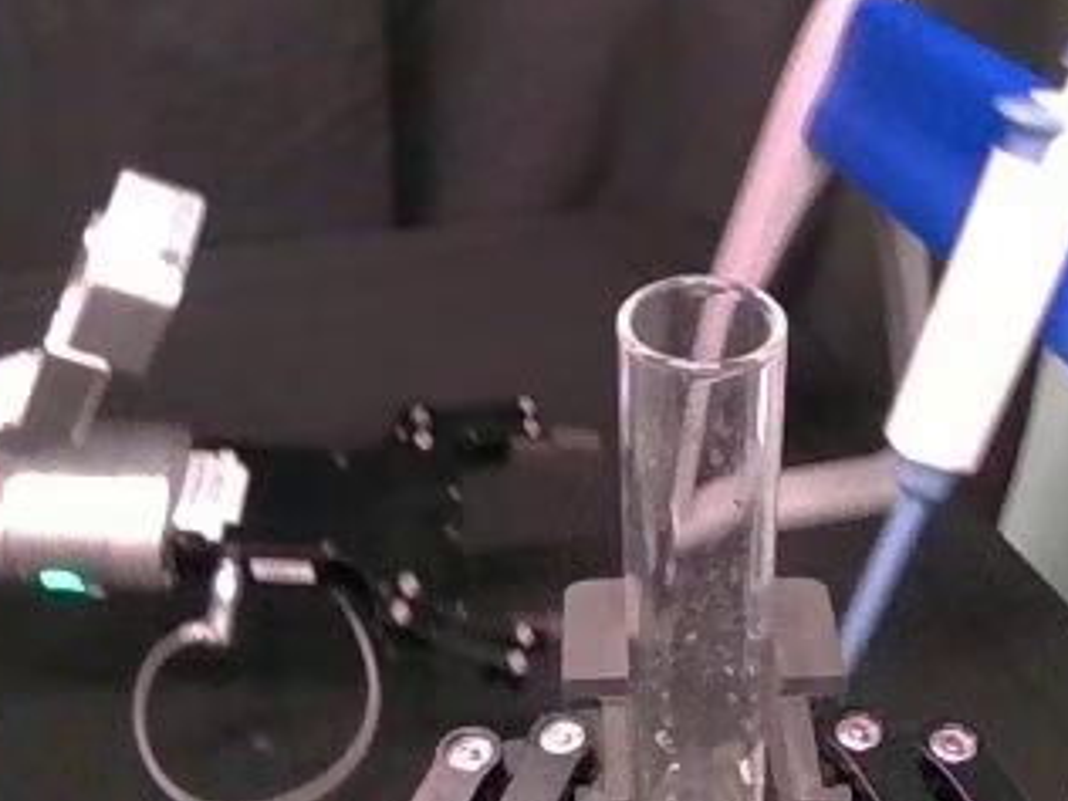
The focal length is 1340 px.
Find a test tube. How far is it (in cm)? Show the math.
Location: (697, 478)
Endpoints: (623, 584), (772, 584)
Size in pixels = 772 - 623 = 149 px
Actual size: about 1.5 cm
Depth = focal length * actual size / size in pixels = 1340 * 1.5 / 149 = 13.5 cm
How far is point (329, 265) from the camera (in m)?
0.86
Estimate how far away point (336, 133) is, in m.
0.85
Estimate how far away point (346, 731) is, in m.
0.52
